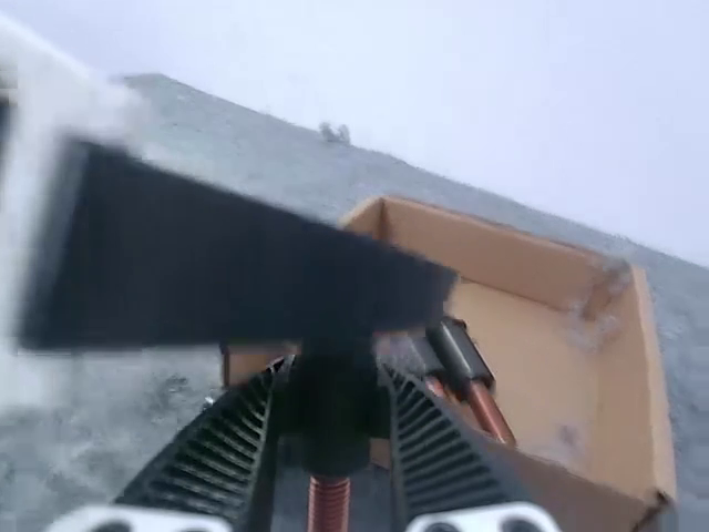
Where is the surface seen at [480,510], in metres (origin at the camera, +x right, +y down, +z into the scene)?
(0.018, 0.037, 0.077)

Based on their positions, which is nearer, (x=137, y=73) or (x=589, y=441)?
(x=589, y=441)

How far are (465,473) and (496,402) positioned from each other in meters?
0.17

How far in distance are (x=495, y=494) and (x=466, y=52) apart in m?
0.44

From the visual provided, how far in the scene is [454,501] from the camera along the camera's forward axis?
8.0 centimetres

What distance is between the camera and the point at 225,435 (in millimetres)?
93

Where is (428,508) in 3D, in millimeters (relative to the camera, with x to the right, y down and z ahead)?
(10, 38, 79)

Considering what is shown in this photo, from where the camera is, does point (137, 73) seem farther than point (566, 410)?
Yes

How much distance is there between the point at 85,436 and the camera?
0.622 feet

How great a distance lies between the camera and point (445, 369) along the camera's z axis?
0.24 m

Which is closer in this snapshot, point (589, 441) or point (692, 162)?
point (589, 441)

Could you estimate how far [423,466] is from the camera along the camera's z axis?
0.287ft

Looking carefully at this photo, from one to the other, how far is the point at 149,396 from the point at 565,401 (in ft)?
0.65

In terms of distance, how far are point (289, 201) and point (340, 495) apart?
1.079ft

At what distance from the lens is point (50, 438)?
0.610ft

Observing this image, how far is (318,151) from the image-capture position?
1.781 ft

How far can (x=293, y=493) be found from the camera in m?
0.18

